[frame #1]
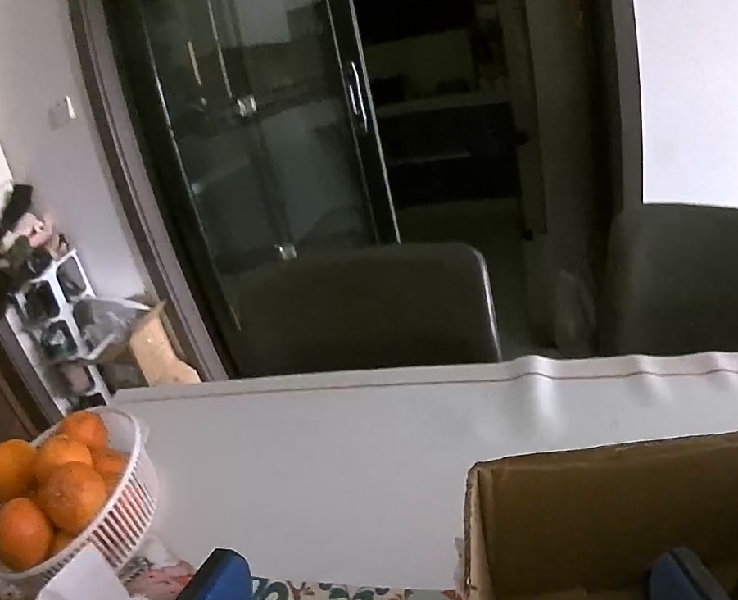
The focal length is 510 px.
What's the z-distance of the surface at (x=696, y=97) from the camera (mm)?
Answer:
Estimated at 1041 mm.
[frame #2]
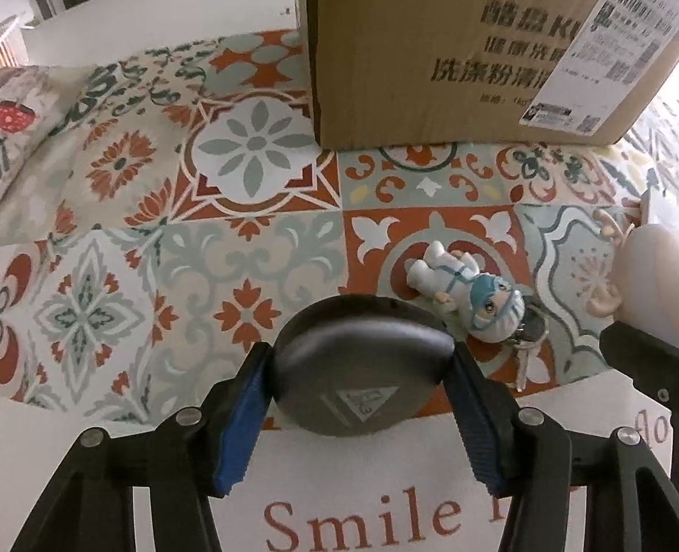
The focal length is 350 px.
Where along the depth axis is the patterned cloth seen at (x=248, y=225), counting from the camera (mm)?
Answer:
I'd say 170 mm.
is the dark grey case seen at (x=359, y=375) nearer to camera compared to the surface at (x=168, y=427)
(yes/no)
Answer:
No
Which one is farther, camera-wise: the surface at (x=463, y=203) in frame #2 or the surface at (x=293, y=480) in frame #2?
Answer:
That's the surface at (x=463, y=203) in frame #2.
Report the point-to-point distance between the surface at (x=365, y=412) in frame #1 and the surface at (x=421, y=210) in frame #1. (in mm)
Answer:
2906 mm
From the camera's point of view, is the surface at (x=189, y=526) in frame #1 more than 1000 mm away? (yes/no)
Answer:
No
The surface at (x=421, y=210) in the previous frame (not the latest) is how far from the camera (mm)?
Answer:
3351 mm.
